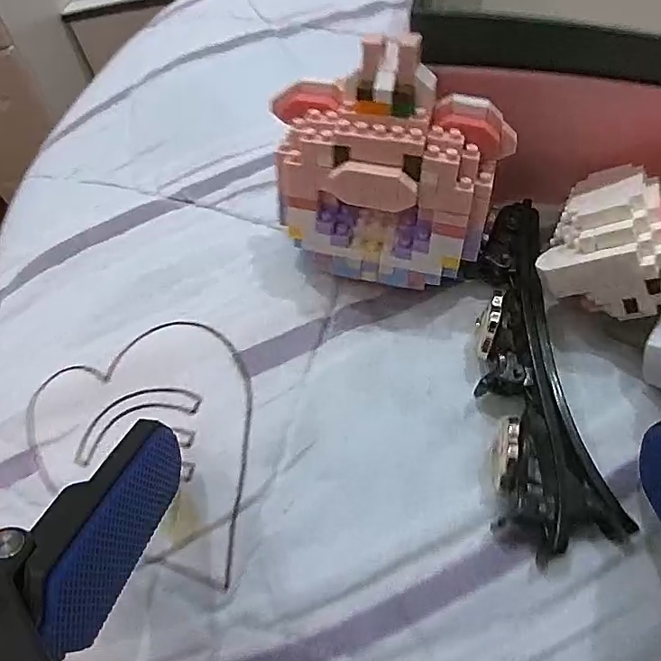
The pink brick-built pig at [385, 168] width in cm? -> 5.9 cm
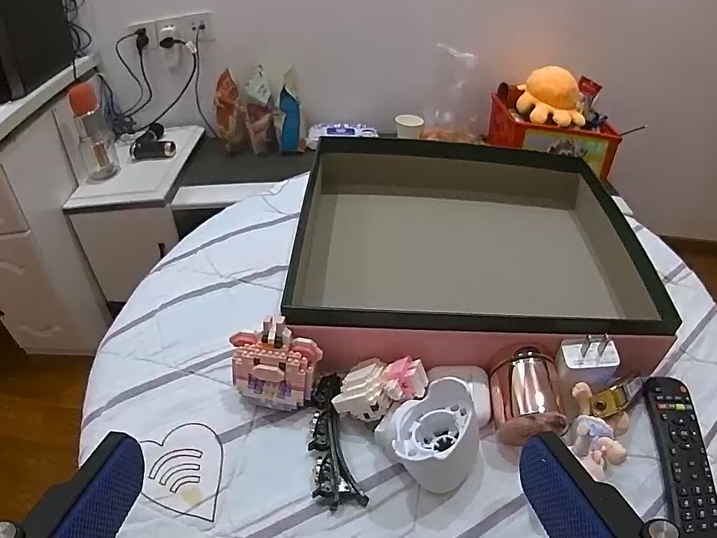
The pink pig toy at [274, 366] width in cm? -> 5.1 cm
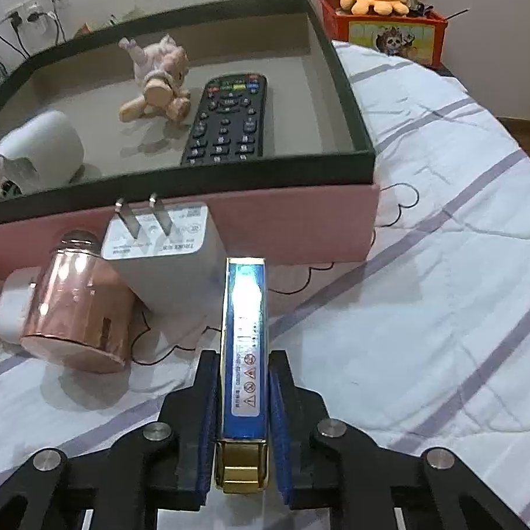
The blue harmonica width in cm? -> 1.4 cm
